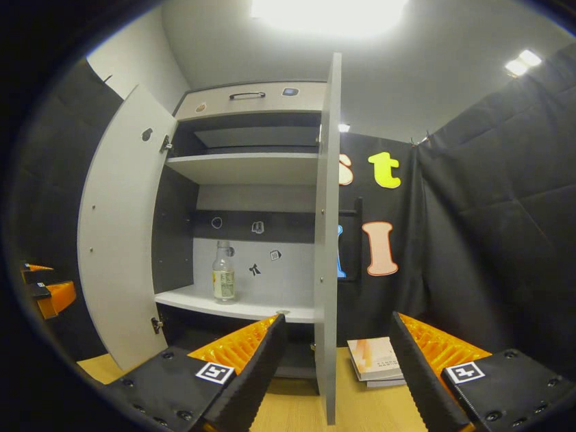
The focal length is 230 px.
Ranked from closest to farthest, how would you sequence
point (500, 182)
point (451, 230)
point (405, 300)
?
point (500, 182), point (451, 230), point (405, 300)

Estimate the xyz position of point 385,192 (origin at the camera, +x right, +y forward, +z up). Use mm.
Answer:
(509, 1058, 148)

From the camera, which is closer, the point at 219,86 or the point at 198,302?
the point at 198,302

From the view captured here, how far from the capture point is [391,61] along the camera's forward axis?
3.200ft

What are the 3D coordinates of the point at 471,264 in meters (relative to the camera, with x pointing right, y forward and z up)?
(0.722, 0.623, -0.224)

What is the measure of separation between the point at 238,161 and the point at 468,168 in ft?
3.020

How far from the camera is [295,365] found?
568 mm

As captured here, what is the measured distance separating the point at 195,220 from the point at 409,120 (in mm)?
1494

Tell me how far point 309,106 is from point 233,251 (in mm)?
600

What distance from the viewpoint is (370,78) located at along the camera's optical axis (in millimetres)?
1182

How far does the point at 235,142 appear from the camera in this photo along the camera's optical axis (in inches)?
31.52

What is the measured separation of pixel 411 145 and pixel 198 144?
1.210 m

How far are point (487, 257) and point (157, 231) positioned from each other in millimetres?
1131

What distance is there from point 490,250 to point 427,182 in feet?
1.954

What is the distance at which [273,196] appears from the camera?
808 millimetres

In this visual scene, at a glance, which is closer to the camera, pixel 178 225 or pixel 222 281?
pixel 222 281

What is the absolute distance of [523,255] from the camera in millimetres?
376

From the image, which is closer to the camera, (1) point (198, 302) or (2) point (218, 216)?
(1) point (198, 302)

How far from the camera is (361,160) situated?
1.125 m

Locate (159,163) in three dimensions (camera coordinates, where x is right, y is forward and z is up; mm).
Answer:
(-391, 544, 173)

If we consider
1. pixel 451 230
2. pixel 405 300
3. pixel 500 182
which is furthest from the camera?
pixel 405 300

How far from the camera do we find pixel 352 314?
864 millimetres

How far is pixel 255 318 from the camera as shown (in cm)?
46.7
